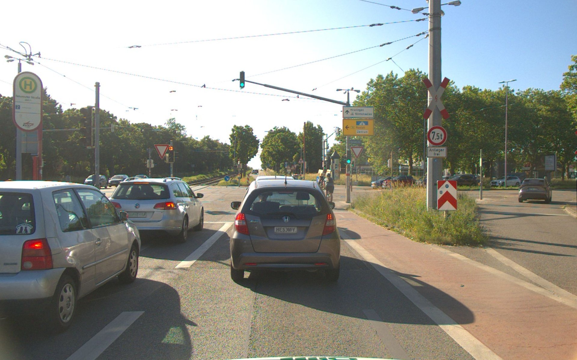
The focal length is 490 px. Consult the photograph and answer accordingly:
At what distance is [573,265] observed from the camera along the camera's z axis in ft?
29.9

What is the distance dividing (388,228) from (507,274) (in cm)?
730

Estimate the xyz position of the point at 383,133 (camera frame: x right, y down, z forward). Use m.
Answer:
(13.89, -6.37, 75.05)

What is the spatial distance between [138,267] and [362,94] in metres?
74.3

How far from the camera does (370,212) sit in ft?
63.6

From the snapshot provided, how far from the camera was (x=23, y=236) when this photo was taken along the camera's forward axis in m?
4.53

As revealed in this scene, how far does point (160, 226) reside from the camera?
10.7 m

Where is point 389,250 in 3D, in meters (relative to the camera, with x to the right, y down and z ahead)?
(2.12, 1.54, 10.72)

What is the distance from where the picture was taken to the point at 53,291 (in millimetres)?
4520

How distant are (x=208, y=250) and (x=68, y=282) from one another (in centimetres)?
549

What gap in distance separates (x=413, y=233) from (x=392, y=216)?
7.34 feet

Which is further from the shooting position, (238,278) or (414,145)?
(414,145)

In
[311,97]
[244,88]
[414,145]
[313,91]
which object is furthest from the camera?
[414,145]

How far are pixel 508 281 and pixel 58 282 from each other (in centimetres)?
629

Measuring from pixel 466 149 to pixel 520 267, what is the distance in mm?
73798

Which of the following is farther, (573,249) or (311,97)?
(311,97)

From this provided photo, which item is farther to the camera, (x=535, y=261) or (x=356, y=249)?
(x=356, y=249)

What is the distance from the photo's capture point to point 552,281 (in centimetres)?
761

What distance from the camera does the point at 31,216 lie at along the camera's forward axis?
4.72m

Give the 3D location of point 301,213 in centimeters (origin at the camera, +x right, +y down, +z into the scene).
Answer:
(14, 60, 836)

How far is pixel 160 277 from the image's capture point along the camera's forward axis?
24.9ft

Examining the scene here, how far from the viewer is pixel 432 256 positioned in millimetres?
9918

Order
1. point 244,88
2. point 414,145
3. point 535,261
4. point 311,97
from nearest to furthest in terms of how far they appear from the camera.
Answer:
point 535,261, point 244,88, point 311,97, point 414,145
